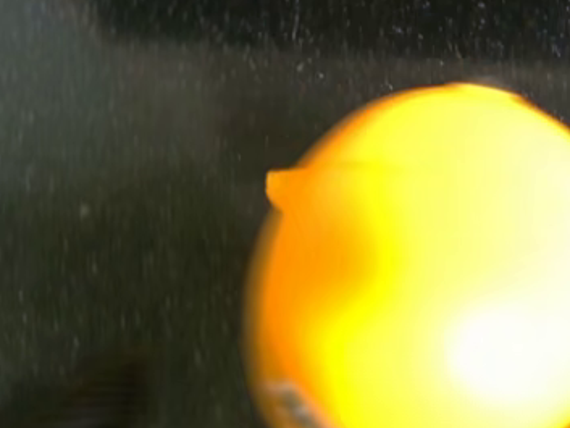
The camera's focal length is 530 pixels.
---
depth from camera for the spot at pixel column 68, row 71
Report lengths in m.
0.252m.

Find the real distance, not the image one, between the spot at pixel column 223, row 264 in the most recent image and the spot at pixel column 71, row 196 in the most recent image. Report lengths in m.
0.075m.

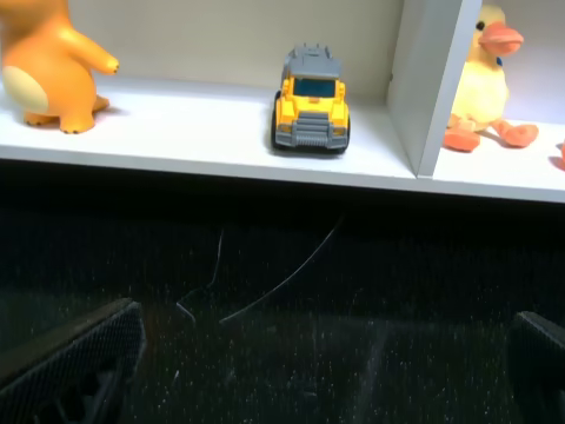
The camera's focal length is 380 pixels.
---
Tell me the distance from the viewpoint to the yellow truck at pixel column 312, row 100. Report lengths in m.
0.284m.

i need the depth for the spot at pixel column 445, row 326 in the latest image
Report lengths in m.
0.284m.

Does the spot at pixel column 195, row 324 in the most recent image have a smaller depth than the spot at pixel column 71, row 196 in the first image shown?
No.

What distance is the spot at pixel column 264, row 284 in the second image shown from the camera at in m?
0.318m.

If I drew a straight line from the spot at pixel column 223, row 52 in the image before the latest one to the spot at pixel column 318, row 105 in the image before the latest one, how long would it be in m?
0.052m.

